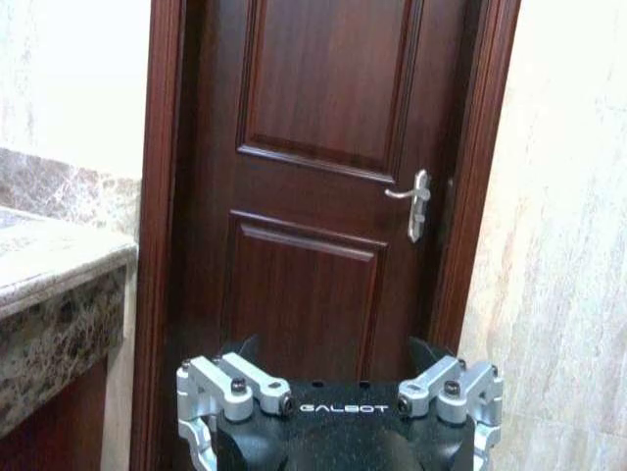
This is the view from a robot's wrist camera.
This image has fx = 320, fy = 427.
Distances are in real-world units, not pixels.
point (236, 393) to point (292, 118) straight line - 80.9 cm
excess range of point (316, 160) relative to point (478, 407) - 74.7 cm
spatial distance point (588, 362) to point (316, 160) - 81.5 cm
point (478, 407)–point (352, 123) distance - 79.0 cm
